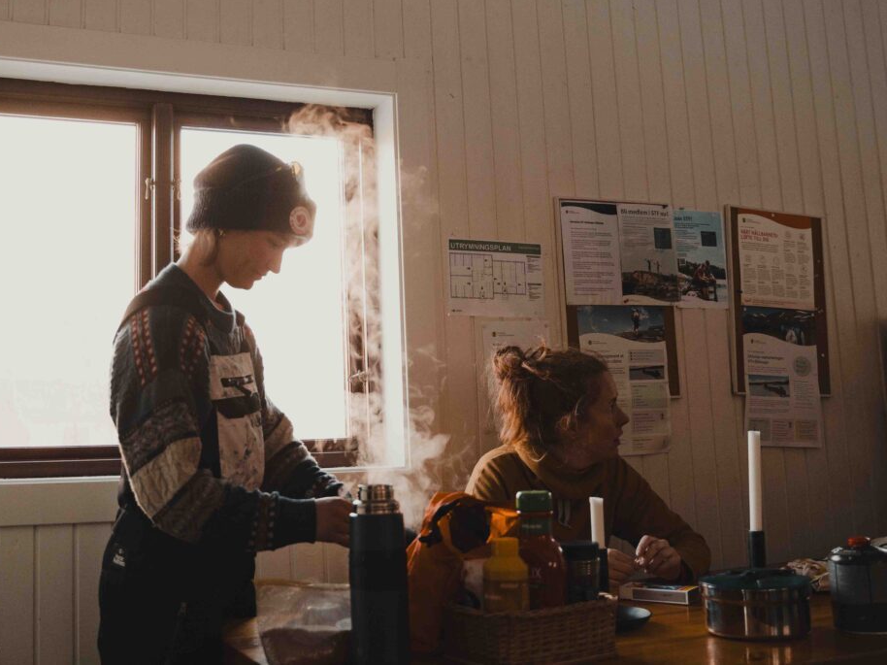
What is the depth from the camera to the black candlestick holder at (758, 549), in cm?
185.0
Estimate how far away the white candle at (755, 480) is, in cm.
181.3
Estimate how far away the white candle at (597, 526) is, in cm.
188.4
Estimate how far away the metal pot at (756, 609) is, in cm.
160.8
